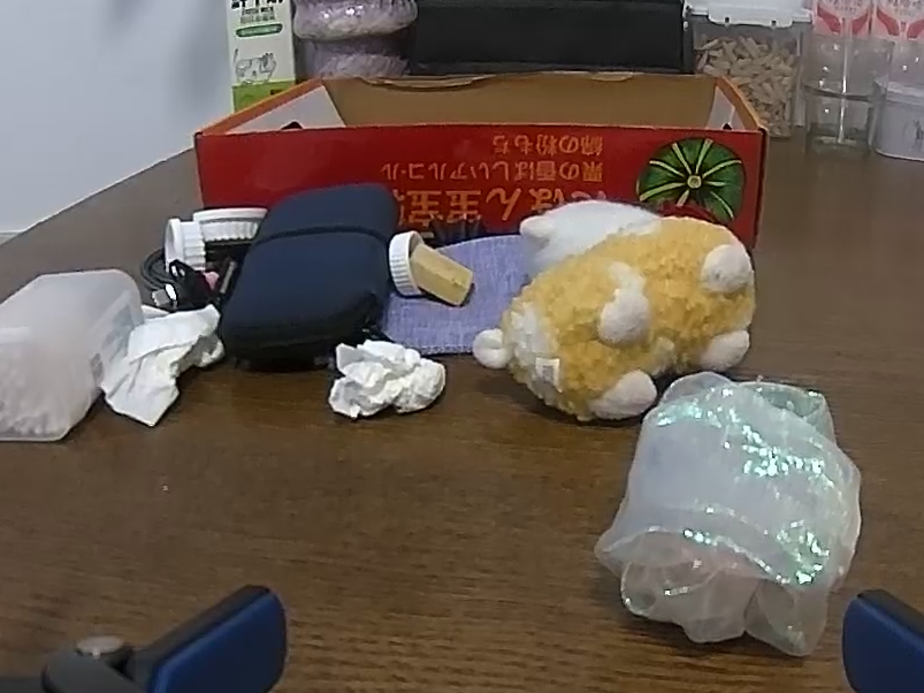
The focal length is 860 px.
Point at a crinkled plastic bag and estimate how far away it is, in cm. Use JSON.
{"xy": [733, 507], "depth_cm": 18.7}
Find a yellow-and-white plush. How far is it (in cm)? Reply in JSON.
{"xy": [635, 311], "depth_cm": 28.7}
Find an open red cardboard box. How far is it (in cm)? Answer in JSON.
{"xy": [486, 173], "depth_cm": 45.7}
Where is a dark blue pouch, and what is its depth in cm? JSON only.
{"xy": [313, 276], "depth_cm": 35.2}
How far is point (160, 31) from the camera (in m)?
0.928
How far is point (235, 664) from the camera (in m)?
0.109
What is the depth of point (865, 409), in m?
0.321
